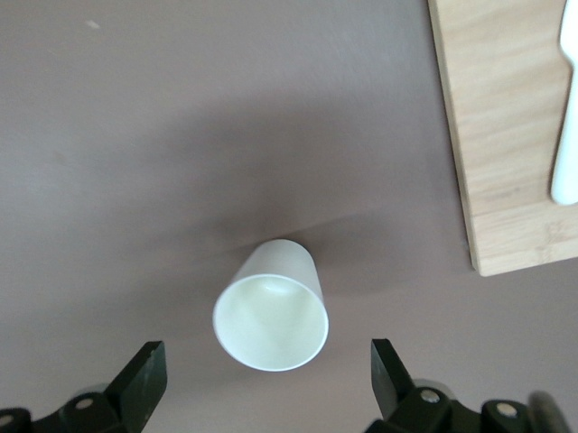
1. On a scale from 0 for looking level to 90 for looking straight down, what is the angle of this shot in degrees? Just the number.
70
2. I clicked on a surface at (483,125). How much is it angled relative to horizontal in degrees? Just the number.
1
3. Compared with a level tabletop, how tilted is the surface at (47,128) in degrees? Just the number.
0
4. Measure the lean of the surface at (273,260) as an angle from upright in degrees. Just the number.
8
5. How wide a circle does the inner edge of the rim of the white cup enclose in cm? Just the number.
7
